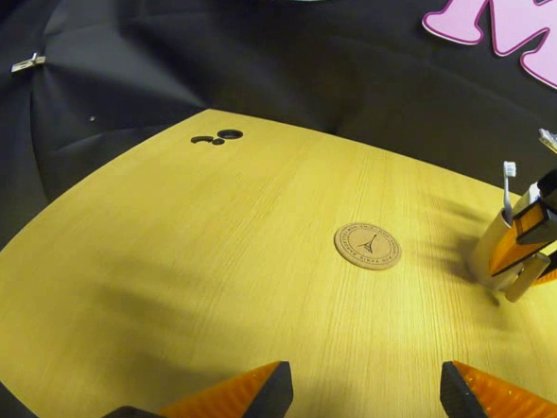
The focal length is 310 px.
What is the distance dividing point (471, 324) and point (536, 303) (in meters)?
0.145

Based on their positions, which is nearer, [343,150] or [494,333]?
[494,333]

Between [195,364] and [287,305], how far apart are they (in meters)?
0.110

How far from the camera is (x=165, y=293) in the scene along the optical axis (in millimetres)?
275

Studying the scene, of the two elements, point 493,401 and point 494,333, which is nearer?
point 493,401

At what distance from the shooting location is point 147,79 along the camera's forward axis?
0.600 m

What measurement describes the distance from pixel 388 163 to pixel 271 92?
0.316 metres

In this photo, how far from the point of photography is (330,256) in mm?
344

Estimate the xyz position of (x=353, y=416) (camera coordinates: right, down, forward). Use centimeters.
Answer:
(4.5, 18.6, 18.2)

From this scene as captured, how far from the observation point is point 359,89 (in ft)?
1.873

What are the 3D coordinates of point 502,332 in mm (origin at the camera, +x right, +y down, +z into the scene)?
(250, 163, 250)

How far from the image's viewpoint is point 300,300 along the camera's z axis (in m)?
0.286

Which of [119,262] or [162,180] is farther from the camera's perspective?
[162,180]

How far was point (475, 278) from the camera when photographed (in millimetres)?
327

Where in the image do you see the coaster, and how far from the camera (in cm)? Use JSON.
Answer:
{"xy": [367, 246], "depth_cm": 36.3}

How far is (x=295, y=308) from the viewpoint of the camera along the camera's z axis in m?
0.277

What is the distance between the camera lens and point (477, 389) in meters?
0.086

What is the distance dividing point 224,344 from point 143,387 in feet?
0.291
